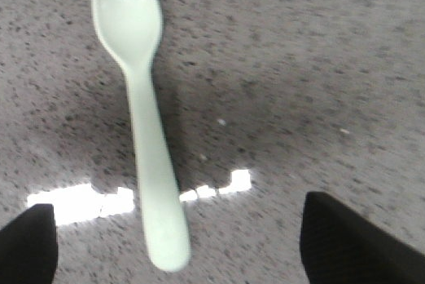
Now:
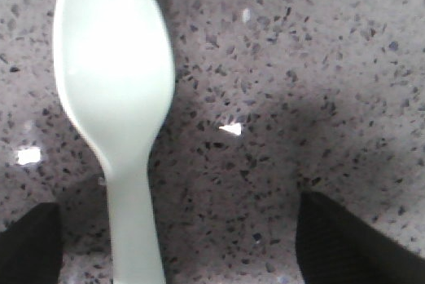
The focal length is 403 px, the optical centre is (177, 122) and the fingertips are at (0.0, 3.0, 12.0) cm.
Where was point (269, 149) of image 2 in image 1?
[223, 65]
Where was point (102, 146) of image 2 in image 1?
[123, 58]
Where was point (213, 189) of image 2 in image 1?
[191, 91]
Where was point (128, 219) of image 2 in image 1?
[141, 101]
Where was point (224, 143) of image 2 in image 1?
[194, 62]
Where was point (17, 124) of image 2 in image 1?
[72, 55]
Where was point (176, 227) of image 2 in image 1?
[171, 116]
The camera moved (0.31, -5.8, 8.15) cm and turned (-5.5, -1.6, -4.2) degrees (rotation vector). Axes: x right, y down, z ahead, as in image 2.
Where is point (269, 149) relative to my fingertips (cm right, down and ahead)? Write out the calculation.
Same point in image 1: (223, 65)
Lens distortion: small
Without the rotation = (223, 65) rotated by (5.5, 1.6, 4.2) degrees = (241, 29)
Shift in y = 29 - 149 = -120 px
Pixels from centre = 29 - 122 = -93 px
Depth = (focal length * move down - pixels from centre * move ahead) / shift = (403 * (-5.8) - (-93) * 8.15) / (-120) = (-2337.4 - (-757.95)) / (-120) = -1579.45 / (-120) = 13.2 cm
Right of the camera = (x - centre x) * depth / focal length = (269 - 177) * 13.2 / 403 = 3.0 cm
Down from the camera = (y - centre y) * depth / focal length = (149 - 122) * 13.2 / 403 = 0.9 cm
Offset = (right, down, depth) - fingertips = (3.0, 0.9, 13.2) - (0.0, 3.0, 12.0) = (3.0, -2.1, 1.2) cm
Would closing now pinch that exact spot? no
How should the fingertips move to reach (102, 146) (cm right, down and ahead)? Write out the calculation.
Same point in image 1: (123, 58)
Lens distortion: small
Without the rotation = (123, 58) rotated by (5.5, 1.6, 4.2) degrees = (140, 14)
Shift in y = 14 - 146 = -132 px
Pixels from centre = 14 - 122 = -108 px
Depth = (focal length * move down - pixels from centre * move ahead) / shift = (403 * (-5.8) - (-108) * 8.15) / (-132) = (-2337.4 - (-880.2)) / (-132) = -1457.2 / (-132) = 11.0 cm
Right of the camera = (x - centre x) * depth / focal length = (102 - 177) * 11.0 / 403 = -2.0 cm
Down from the camera = (y - centre y) * depth / focal length = (146 - 122) * 11.0 / 403 = 0.7 cm
Offset = (right, down, depth) - fingertips = (-2.0, 0.7, 11.0) - (0.0, 3.0, 12.0) = (-2.0, -2.3, -1.0) cm
Would closing now pinch that exact spot? no
